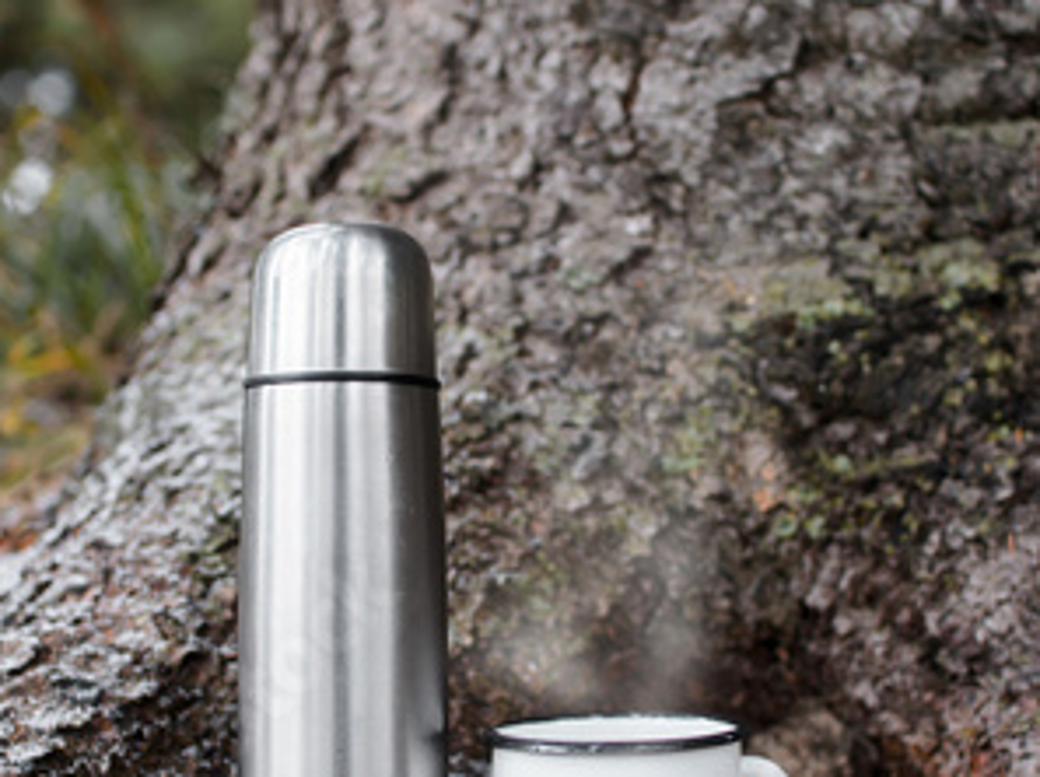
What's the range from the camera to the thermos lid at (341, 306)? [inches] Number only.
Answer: 26.4
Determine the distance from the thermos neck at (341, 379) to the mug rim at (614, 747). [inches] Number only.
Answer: 6.1
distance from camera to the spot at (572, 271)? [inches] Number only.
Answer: 32.3
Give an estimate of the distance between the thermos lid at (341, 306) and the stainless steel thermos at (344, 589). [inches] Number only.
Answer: 3.8
